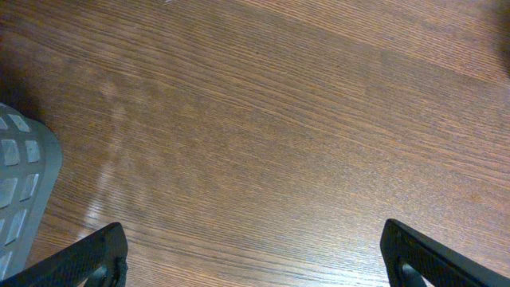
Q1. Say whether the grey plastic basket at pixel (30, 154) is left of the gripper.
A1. Yes.

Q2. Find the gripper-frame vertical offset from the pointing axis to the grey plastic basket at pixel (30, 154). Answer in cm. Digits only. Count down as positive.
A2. 2.4

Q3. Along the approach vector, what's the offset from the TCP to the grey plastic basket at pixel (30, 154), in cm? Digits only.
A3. 10.7

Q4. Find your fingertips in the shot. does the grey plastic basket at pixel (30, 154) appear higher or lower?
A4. Higher.

